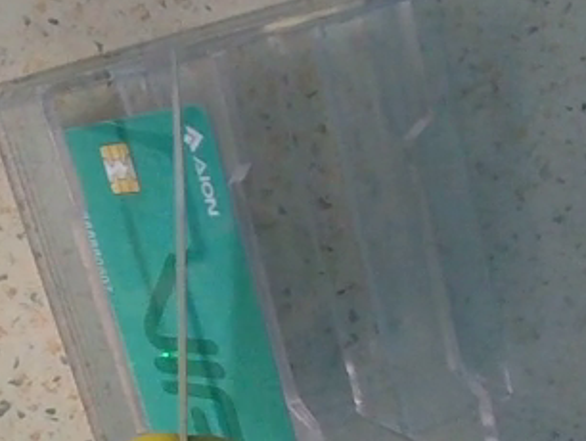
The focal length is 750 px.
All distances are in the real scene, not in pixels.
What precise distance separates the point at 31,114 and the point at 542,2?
13.2cm

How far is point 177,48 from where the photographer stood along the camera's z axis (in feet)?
0.591

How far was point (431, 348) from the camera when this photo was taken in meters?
0.214

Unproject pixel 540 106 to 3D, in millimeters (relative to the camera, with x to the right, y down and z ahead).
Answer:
(63, -30, 206)

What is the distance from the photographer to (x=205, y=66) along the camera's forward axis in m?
0.183

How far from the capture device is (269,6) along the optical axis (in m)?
0.183

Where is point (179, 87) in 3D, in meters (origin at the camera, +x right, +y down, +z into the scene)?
(-0.028, -0.033, 0.180)

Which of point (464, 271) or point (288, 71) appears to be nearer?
point (288, 71)

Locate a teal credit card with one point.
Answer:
(154,244)

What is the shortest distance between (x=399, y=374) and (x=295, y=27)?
0.098 meters

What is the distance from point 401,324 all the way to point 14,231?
0.347 feet

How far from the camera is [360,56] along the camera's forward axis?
0.192 m

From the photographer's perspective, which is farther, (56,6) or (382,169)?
(382,169)

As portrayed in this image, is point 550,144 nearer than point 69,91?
No

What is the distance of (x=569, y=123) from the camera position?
0.686 feet

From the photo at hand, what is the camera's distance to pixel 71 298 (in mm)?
187

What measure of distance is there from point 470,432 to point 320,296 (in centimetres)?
6.1

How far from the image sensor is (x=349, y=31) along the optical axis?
7.46 inches
